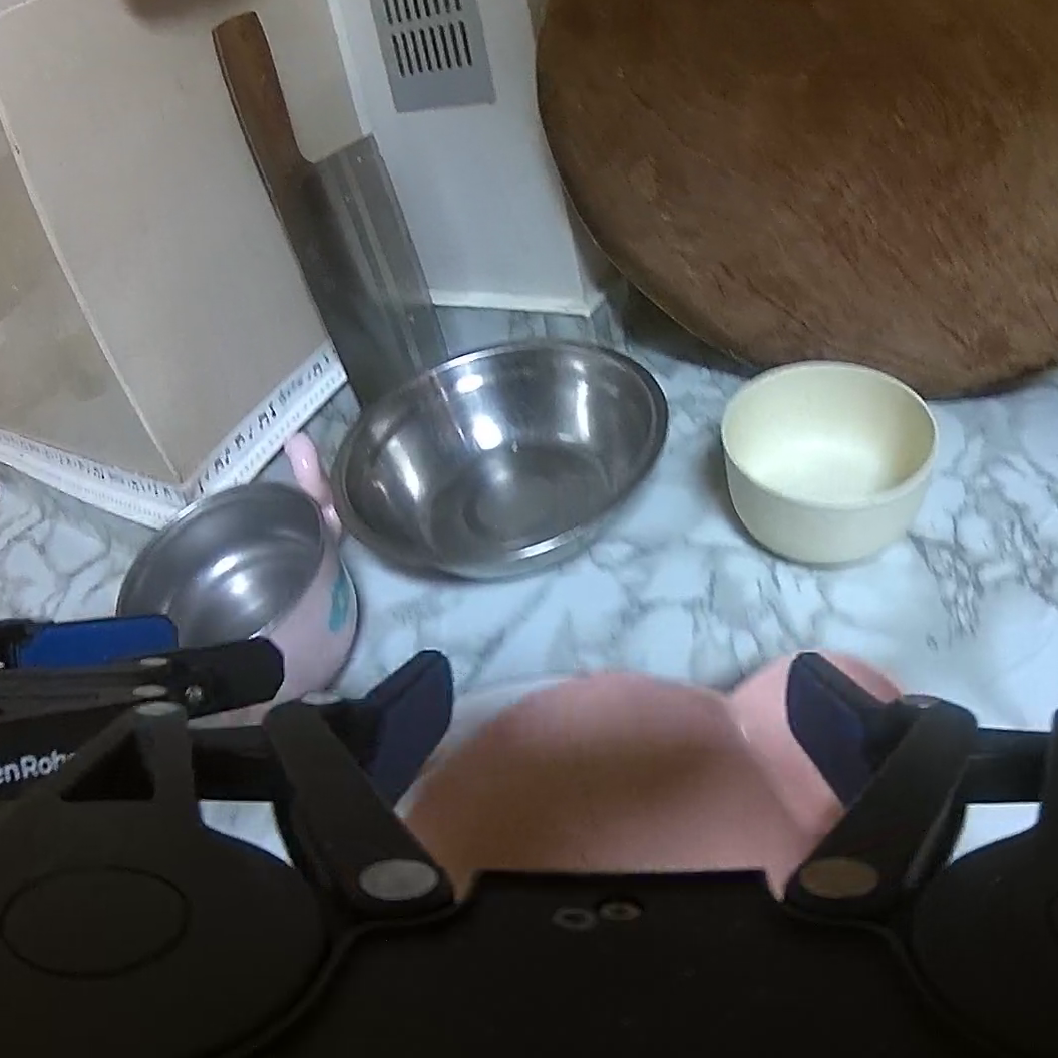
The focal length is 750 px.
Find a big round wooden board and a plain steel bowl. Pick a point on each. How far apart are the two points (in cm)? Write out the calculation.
Big round wooden board: at (879, 81), depth: about 32.6 cm
Plain steel bowl: at (495, 461), depth: about 48.0 cm
Offset in the image plane: about 28.7 cm
Depth offset = 48.0 - 32.6 = 15.4 cm
Distance = sqrt(offset in the image plane^2 + depth offset^2) = sqrt(28.7^2 + 15.4^2) = 32.6 cm
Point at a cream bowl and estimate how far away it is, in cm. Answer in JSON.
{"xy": [829, 447], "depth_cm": 42.8}
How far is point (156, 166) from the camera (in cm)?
31.9
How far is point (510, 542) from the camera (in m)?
0.423
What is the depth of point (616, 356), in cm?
45.2
